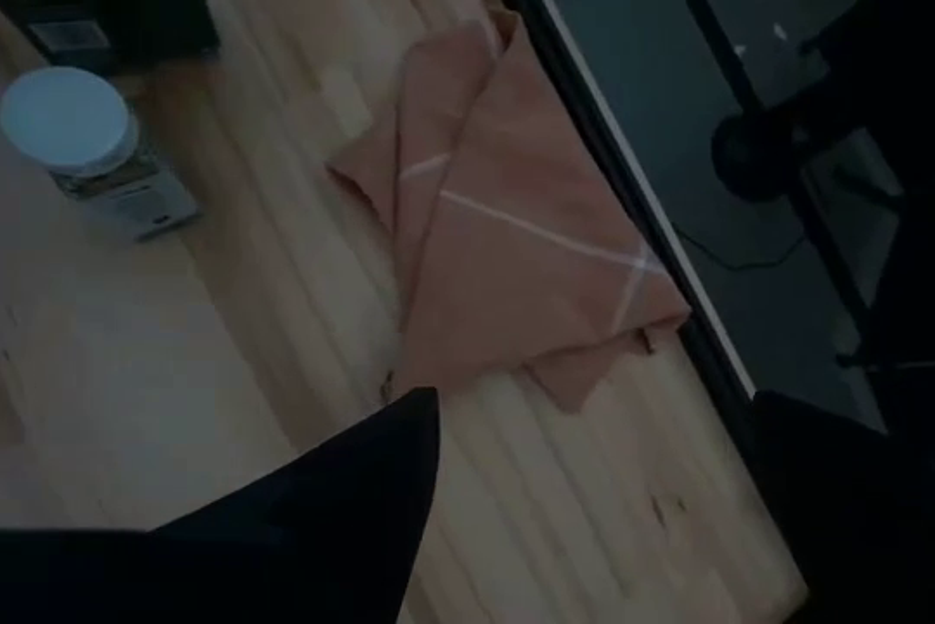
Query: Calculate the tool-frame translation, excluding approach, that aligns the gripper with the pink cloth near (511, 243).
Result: Left by 3.8 centimeters; down by 3.5 centimeters.
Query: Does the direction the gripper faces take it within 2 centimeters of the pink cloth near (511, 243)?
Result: No.
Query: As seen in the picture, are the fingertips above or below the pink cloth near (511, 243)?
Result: Below.
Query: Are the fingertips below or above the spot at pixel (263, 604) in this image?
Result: Above.
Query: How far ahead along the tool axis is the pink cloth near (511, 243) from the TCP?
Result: Around 28.3 centimeters.
